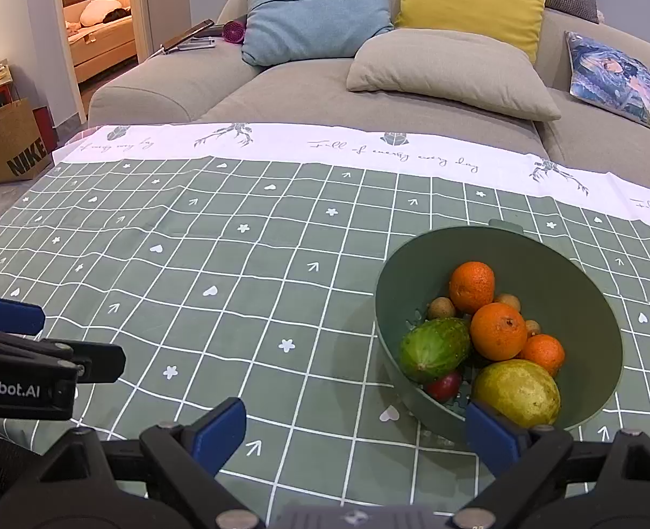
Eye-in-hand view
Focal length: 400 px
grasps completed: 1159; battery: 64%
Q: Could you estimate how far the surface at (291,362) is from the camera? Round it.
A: 0.33 metres
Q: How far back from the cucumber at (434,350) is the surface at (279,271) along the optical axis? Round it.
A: 0.20 metres
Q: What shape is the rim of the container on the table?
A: Round
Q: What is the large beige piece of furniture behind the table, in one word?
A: Sofa
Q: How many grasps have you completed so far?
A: 1159 grasps
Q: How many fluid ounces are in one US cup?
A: 8 fluid ounces
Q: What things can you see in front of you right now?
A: I can see a bowl of fruit on a tablecloth, a sofa with cushions, a paper bag and parts of robot grippers.
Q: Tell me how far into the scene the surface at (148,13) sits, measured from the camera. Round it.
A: 2.33 metres
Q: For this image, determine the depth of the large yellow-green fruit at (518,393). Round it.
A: 0.24 metres
